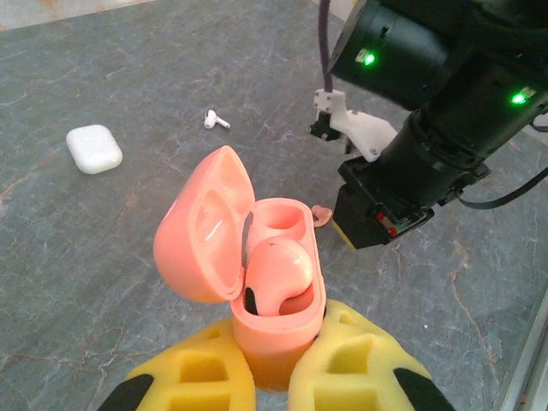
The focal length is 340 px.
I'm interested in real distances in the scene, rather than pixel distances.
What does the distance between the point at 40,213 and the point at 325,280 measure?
273mm

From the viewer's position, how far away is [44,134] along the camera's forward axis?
14.25 inches

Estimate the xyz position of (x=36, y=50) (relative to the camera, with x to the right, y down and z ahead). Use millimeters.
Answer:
(-308, -205, 441)

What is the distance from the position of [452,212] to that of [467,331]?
0.485ft

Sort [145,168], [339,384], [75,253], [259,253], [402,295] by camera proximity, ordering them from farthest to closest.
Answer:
[145,168] → [402,295] → [75,253] → [259,253] → [339,384]

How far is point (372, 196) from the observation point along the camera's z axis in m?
0.244

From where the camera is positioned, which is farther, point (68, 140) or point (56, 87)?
point (56, 87)

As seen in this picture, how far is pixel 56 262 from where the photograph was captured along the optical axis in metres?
0.285

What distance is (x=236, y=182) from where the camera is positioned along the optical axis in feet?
0.317

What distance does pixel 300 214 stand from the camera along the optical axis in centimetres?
9.7

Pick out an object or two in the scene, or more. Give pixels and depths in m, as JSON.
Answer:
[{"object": "pink case", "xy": [201, 235], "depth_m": 0.077}, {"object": "white bud", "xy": [216, 120], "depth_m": 0.417}, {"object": "shut white case", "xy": [94, 148], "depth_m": 0.339}]

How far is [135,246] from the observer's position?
307 mm

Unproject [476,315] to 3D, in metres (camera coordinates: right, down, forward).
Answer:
(0.205, 0.108, 0.331)

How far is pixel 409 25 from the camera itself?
175 mm

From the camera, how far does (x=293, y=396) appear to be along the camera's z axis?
0.200 feet

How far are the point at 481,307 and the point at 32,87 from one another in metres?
0.559

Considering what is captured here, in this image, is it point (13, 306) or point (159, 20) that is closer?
point (13, 306)

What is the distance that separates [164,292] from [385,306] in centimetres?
20.4
